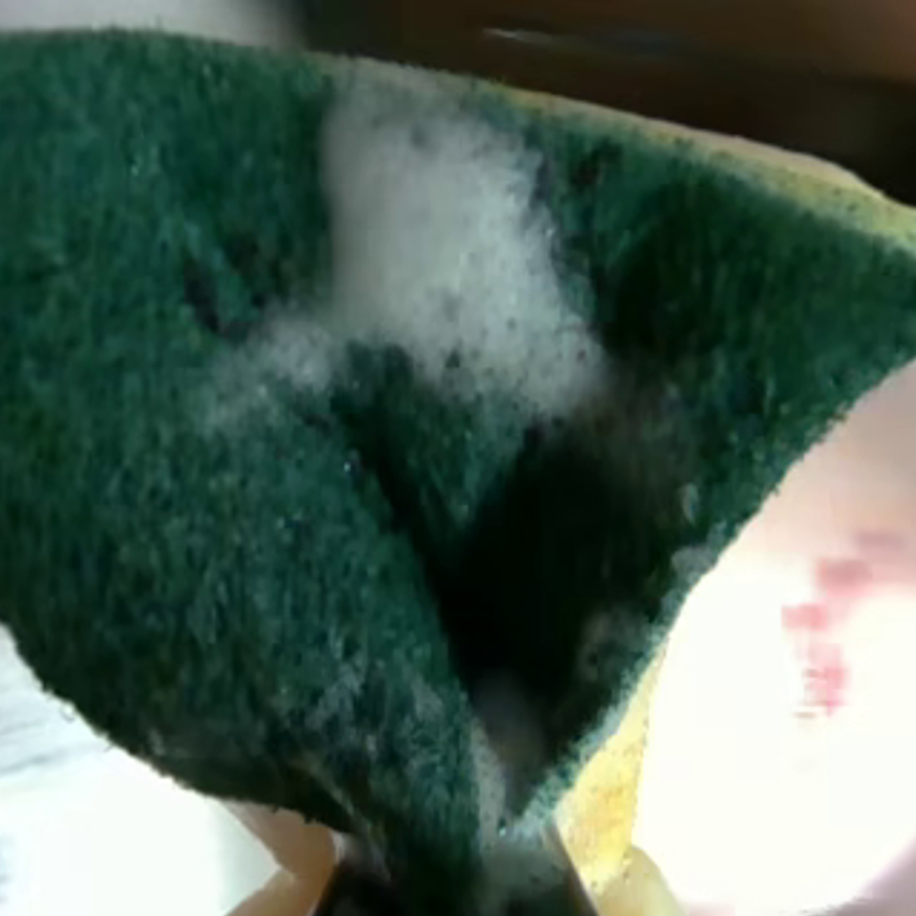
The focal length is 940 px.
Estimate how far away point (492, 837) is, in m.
0.072
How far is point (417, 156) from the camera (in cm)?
7.3
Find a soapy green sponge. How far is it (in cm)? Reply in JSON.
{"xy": [374, 354], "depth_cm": 7.3}
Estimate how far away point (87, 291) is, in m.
0.070
